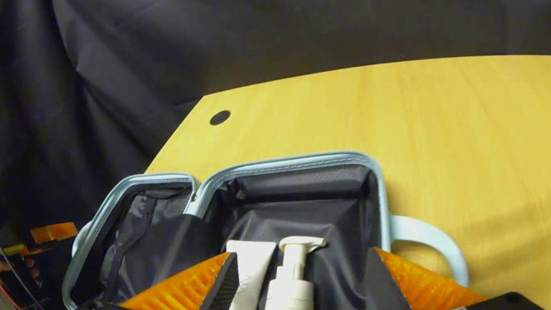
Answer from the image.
Prompt: Figure out the depth difference between the open suitcase at <299, 162> and the closer white tube at <246, 298>
Response: 6.6 cm

Prompt: the depth at the desk at <497, 174>?
Response: 26.1 cm

Prompt: what is distance of the spot at pixel <375, 114> to the camera
Response: 44.9 cm

Prompt: Which is closest to the camera between the spot at pixel <251, 25> and the spot at pixel <189, 227>?
Response: the spot at pixel <189, 227>

Prompt: Distance of the spot at pixel <128, 260> from the lens?
Response: 33.3 cm

Prompt: Measure the desk at <497, 174> to the open suitcase at <299, 162>, straight line.
Response: 27.1 cm

